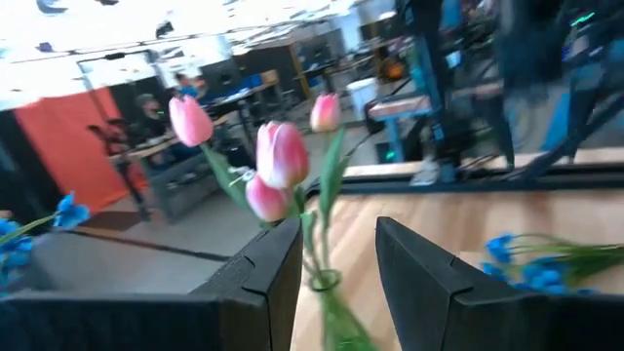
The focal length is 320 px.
<question>Would lining up on the green vase mean heading right?</question>
<answer>yes</answer>
<question>In its own camera frame, must the tool tip rise or drop to point straight at the green vase?</question>
<answer>down</answer>
<question>How far does the TCP still need to travel forward to reach the level of the green vase? [cm]</question>
<answer>17.1cm</answer>
